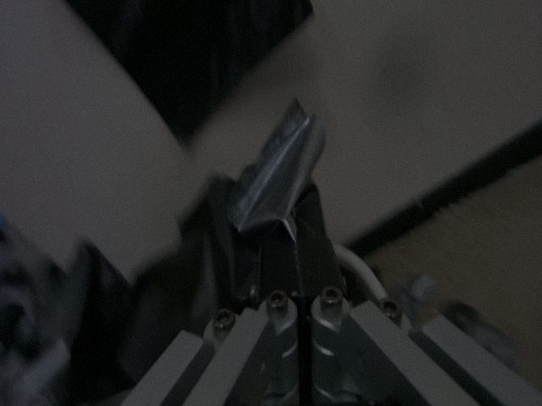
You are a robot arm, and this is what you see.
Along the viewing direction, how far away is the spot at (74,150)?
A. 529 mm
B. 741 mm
A.
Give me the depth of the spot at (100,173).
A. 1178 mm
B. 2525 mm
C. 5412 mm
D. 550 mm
D.
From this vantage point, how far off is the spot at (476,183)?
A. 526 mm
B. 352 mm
A.
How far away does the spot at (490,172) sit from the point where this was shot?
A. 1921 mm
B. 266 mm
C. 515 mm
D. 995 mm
C.
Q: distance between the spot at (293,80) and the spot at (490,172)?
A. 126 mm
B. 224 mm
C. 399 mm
C.
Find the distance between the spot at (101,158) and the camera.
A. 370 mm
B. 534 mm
B.
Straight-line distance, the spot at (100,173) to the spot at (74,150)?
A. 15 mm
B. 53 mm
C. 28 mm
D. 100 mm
B.
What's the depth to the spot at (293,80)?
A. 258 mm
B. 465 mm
B.
